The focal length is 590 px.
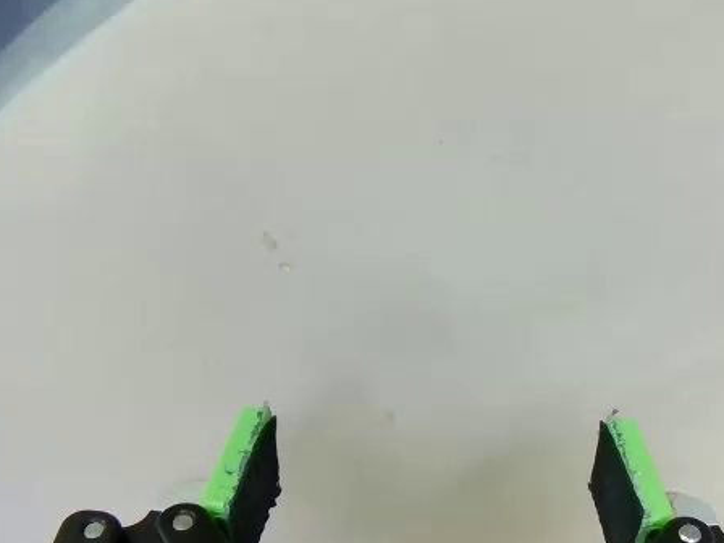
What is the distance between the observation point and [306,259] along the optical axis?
0.252 metres

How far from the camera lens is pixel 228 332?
256mm

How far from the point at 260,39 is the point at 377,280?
0.439 ft

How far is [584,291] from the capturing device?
0.226 meters

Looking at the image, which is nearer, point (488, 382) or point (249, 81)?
point (488, 382)

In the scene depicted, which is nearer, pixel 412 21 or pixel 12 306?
pixel 412 21

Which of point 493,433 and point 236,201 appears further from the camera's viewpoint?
point 236,201

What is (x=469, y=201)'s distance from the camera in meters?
0.240

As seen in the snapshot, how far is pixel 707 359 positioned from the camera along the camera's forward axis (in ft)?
0.691

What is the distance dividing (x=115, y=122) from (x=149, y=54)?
4.0 cm

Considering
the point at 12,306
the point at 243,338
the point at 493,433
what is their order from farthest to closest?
the point at 12,306 → the point at 243,338 → the point at 493,433

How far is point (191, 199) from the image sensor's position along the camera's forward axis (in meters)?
0.269

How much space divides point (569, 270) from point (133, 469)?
22.1 cm

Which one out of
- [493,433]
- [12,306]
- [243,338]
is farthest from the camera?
[12,306]

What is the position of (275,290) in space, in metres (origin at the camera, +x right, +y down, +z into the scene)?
(-0.038, 0.008, 0.254)

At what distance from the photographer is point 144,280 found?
26.9cm

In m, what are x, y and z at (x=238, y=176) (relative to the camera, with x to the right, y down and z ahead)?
(-0.057, -0.044, 0.265)

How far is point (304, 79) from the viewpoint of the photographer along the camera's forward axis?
26.3 cm

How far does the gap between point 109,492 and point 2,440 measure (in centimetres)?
8.2

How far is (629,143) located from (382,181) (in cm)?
10.8

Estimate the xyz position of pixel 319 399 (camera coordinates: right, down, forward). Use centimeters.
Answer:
(-1.9, 5.4, 24.4)

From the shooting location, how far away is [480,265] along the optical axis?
0.236 metres
